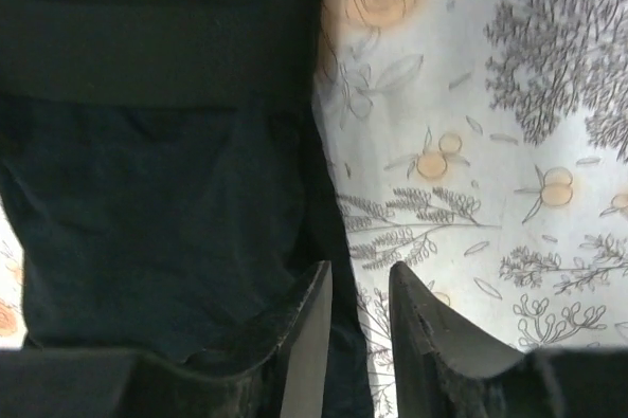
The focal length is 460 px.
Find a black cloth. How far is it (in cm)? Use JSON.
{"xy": [143, 78], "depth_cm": 17.5}
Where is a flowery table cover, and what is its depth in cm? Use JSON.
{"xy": [530, 107], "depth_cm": 16.4}
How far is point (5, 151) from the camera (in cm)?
16.8
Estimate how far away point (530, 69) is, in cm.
15.9
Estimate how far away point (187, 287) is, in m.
0.215
